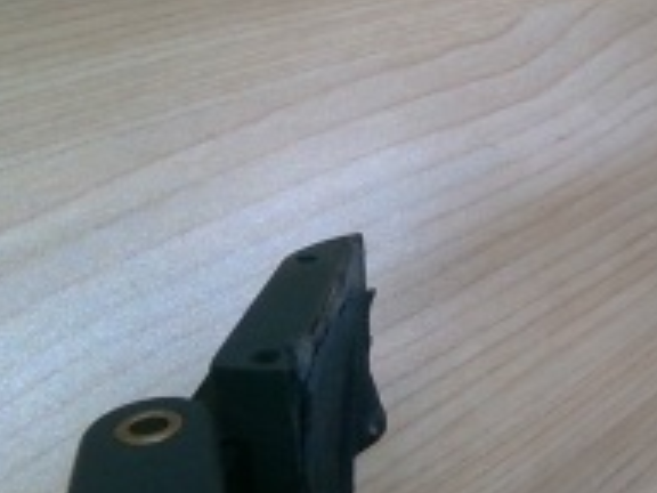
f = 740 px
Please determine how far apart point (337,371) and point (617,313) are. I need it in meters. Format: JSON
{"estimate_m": 0.106}
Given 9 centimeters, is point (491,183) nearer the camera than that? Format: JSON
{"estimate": false}
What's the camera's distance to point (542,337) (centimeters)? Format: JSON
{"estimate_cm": 16.2}
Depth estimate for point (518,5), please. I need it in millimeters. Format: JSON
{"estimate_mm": 196}
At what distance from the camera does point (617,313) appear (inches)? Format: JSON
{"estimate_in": 6.6}
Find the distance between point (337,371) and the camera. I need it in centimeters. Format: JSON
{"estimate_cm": 8.7}
